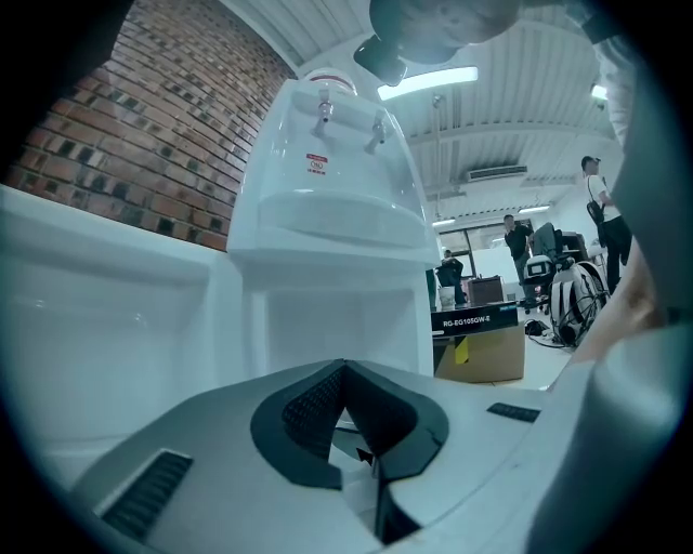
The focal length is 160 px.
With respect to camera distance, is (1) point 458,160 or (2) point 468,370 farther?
(1) point 458,160

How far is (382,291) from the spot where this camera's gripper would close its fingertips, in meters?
0.149

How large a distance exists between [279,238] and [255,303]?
76 mm

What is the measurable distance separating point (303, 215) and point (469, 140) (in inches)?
144.13

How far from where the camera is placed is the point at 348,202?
154mm

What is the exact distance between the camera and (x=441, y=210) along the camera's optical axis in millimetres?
4015

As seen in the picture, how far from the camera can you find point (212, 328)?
0.114 metres

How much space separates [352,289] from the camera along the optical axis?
228 millimetres

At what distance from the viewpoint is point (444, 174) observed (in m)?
2.910

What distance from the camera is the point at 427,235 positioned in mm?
230

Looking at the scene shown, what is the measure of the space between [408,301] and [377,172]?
0.246 m

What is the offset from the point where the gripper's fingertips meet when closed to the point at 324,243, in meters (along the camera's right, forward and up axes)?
(-0.031, 0.053, 0.083)

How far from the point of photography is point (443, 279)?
121.95 inches

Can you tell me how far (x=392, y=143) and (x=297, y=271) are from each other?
356 millimetres

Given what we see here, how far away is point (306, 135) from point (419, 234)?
10.08 inches

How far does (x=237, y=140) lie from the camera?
51.4cm

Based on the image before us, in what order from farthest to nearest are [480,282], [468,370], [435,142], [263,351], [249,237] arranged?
[480,282] → [435,142] → [468,370] → [263,351] → [249,237]

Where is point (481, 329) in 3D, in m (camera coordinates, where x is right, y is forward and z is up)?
(0.439, 0.431, -0.186)

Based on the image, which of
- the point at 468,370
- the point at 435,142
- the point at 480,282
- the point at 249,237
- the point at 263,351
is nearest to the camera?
the point at 249,237

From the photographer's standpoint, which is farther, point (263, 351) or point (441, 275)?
point (441, 275)

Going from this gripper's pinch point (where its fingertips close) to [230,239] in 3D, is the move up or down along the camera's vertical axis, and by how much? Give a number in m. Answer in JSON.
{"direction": "up", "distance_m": 0.085}

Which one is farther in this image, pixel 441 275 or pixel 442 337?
pixel 441 275

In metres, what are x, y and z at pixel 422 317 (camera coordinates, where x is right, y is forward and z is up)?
(0.133, 0.266, -0.078)

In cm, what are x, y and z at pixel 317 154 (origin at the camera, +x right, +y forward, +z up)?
(-4.9, 23.5, 19.8)

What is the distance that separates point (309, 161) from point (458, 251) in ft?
17.840

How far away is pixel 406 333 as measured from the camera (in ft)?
0.829

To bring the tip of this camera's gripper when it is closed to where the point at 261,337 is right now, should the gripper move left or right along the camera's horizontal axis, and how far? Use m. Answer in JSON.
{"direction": "left", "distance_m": 0.102}
